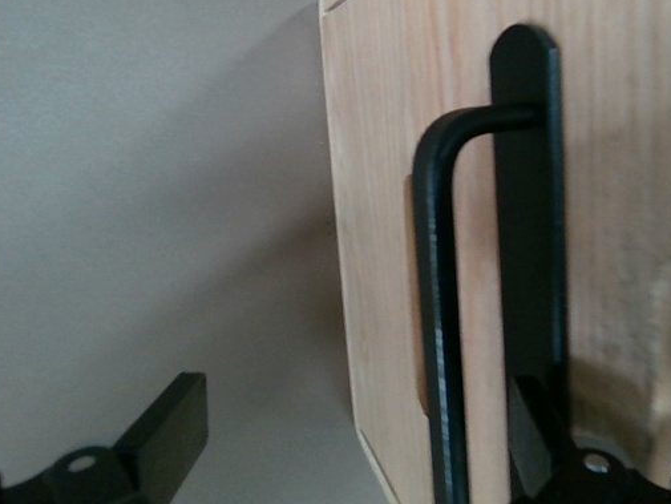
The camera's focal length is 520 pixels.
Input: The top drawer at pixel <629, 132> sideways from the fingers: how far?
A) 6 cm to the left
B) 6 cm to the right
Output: B
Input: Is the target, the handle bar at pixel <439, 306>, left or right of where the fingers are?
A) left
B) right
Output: B
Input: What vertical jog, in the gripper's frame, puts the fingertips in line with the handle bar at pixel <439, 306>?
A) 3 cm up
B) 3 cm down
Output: A
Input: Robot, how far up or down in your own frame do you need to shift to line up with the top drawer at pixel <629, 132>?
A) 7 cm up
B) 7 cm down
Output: A
